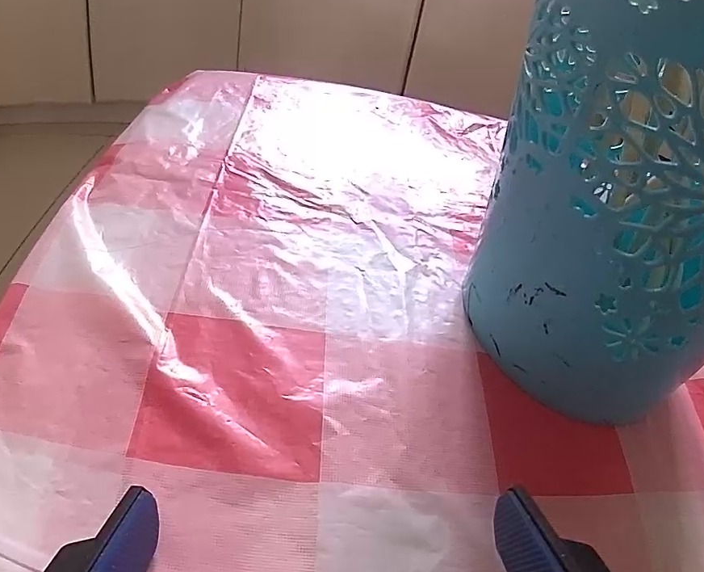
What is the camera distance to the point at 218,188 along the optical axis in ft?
0.719

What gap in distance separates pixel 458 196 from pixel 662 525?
0.184 m

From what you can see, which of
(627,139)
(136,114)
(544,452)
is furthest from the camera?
(136,114)

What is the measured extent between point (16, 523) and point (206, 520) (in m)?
0.054

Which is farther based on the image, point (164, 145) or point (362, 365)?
point (164, 145)

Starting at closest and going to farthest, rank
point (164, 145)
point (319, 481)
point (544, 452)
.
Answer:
1. point (319, 481)
2. point (544, 452)
3. point (164, 145)

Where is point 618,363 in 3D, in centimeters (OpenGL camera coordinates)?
(8.4, -2.1, -13.9)

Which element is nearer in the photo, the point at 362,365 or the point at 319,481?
the point at 319,481

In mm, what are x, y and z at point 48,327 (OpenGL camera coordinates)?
(-102, -11, -145)

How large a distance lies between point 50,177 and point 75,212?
96.3cm

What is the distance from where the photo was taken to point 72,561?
0.071m

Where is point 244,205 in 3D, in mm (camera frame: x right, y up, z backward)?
(-47, 36, -214)

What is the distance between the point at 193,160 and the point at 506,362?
17.3 centimetres

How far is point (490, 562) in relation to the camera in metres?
0.119

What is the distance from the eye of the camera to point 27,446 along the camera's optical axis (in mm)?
115

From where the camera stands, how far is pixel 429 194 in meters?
0.251

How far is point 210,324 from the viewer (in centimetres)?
16.2

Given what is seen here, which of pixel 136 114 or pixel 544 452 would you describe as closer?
pixel 544 452

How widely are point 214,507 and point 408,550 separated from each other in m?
0.053

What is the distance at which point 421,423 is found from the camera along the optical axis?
0.491 feet

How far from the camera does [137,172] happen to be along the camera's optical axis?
0.719 feet

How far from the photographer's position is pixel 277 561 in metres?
0.109

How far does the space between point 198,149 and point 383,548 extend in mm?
207
